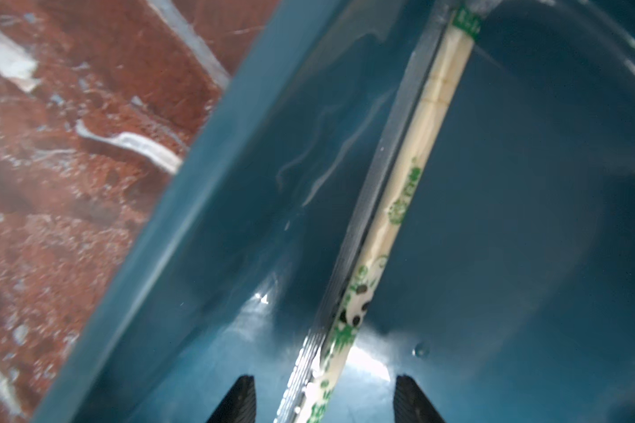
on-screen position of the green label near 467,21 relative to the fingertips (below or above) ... above
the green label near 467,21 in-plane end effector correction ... right 4.0 centimetres; up 9.6 centimetres
